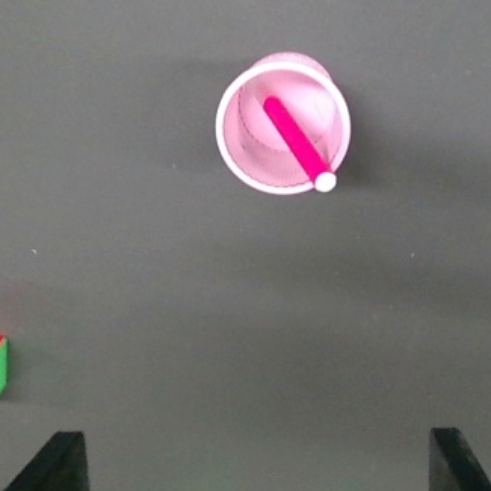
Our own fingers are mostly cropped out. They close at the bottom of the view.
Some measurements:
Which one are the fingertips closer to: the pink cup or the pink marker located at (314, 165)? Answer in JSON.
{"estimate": "pink marker"}
